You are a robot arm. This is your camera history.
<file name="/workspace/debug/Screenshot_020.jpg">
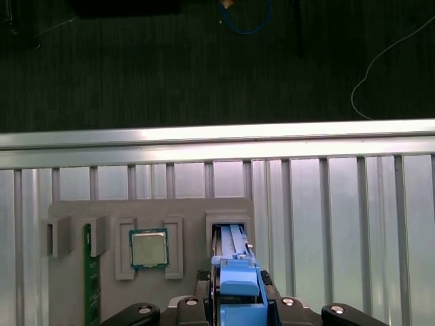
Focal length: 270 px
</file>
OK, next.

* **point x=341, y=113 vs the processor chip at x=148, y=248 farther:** point x=341, y=113
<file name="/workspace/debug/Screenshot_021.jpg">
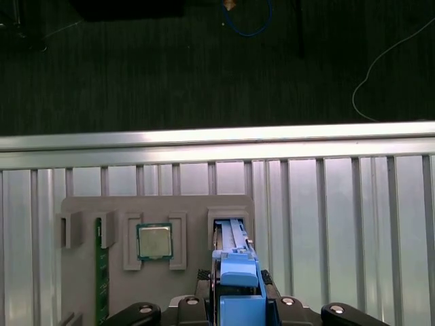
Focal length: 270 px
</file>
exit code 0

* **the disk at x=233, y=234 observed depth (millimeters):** 207
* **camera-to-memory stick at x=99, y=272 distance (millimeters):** 266
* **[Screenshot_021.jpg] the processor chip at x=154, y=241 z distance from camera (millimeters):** 274
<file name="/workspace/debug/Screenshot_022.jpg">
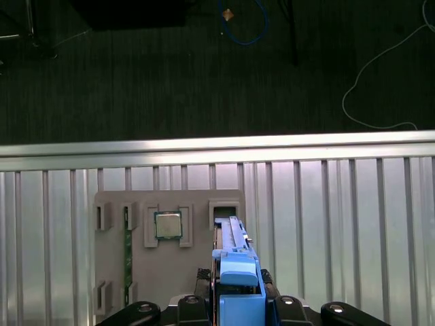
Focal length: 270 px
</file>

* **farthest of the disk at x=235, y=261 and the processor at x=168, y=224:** processor
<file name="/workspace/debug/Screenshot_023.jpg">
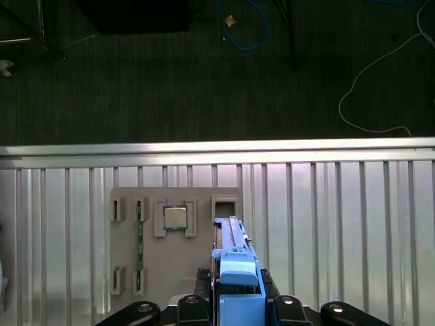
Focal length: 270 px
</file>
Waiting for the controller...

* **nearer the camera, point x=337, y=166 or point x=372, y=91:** point x=337, y=166
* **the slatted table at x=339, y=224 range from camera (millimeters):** 430
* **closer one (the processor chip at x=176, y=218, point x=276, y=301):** point x=276, y=301
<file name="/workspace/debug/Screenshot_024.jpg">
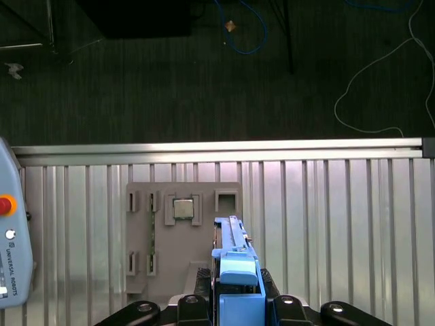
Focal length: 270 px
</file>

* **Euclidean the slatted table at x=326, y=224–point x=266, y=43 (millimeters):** 1106
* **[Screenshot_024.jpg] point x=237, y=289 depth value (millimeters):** 124
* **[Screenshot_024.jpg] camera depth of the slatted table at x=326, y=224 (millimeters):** 489
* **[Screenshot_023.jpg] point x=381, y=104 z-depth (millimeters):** 1280
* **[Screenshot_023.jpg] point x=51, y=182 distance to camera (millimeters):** 428
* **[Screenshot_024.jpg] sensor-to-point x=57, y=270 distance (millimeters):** 483
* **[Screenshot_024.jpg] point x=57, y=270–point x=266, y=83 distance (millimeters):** 1163
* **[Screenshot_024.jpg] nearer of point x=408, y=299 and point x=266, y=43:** point x=408, y=299
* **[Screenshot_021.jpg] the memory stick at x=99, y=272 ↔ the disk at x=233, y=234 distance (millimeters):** 152
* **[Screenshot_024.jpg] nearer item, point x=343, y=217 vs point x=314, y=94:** point x=343, y=217
